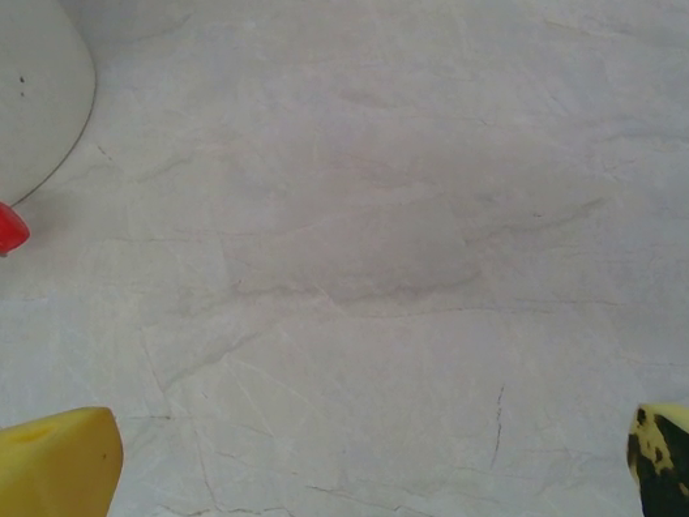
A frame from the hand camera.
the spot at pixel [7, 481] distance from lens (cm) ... 6.9
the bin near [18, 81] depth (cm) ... 30.9
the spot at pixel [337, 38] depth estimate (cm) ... 39.5
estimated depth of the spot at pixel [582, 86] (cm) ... 35.7
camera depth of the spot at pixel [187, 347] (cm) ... 31.3
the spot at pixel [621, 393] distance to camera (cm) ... 27.9
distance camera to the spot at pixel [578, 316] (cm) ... 29.7
